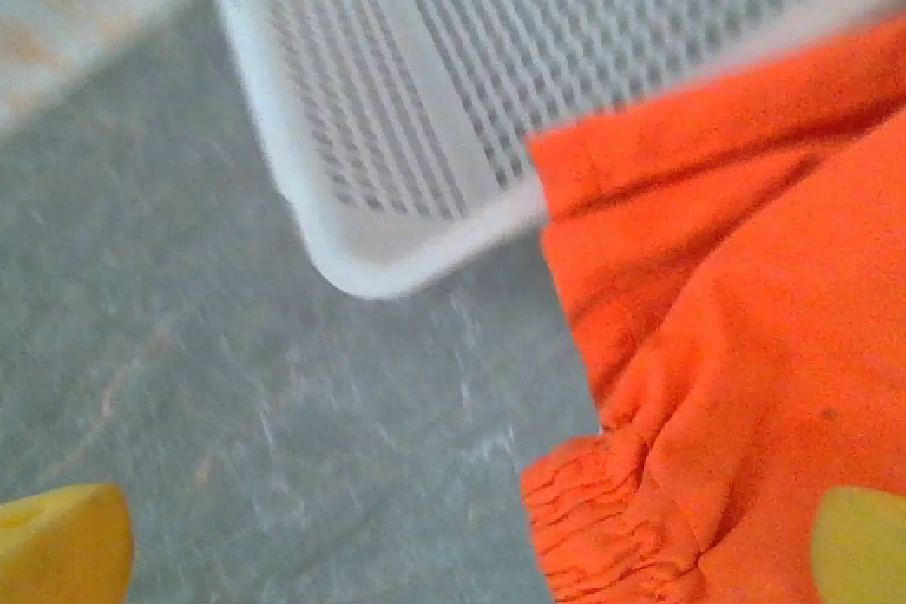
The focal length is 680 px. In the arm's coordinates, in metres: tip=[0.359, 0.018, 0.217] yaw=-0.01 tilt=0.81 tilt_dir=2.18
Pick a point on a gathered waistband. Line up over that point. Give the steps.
Gathered waistband: at (620, 547)
Spot straight below the gripper: (665, 455)
Offset right in the picture ≈ -0.013 m
Offset up in the picture ≈ -0.023 m
Picture right, in the arm's axes = (cos(yaw), sin(yaw)) = (cos(-0.01), sin(-0.01)) = (1.000, -0.010)
Picture up, in the arm's axes = (-sin(yaw), cos(yaw)) = (0.010, 1.000)
Move = offset right * picture right + offset up * picture up = -0.013 * (1.000, -0.010) + (-0.023) * (0.010, 1.000) = (-0.013, -0.023) m
New position = tip + move = (0.359, 0.018) + (-0.013, -0.023) = (0.346, -0.005) m
Distance to move = sqrt((-0.013)^2 + (-0.023)^2) = 0.026 m
Lined up before the move (within 0.02 m)? 0.026 >= 0.02, so no
